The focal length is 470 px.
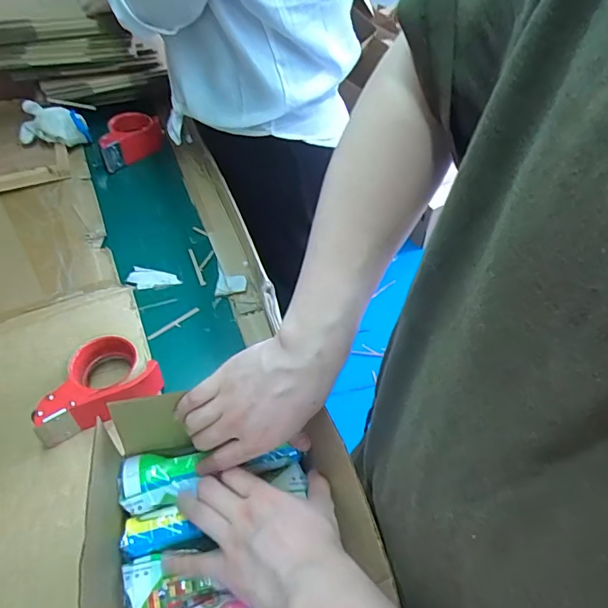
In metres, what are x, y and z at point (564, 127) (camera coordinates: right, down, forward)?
(0.095, -0.065, 0.173)

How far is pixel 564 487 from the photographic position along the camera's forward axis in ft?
0.549

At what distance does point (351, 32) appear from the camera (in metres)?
0.725

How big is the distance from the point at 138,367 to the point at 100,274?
0.226 meters

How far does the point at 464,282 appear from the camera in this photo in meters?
0.243

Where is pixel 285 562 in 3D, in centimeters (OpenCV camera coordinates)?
(-1.2, 17.6, 32.3)

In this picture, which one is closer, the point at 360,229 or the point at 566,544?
the point at 566,544

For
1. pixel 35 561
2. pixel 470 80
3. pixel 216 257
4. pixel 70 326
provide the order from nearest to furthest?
pixel 470 80 → pixel 35 561 → pixel 70 326 → pixel 216 257

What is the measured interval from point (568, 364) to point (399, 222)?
18.3 cm

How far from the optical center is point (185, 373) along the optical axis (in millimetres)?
657

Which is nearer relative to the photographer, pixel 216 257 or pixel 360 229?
pixel 360 229

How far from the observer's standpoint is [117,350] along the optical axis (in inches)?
24.55

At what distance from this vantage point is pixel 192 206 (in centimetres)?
86.6

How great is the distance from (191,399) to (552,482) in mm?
284

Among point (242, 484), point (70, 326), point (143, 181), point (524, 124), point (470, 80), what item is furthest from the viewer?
point (143, 181)

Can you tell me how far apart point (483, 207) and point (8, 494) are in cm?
58.1

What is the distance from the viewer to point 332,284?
0.337 meters

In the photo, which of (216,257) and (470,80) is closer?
(470,80)

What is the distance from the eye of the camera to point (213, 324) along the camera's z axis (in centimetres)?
68.8

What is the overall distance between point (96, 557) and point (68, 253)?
20.05 inches

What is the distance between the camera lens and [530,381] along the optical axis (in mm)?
185

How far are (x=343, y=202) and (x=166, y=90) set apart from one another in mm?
871

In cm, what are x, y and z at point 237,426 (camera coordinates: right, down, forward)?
(-5.4, 9.9, 38.3)
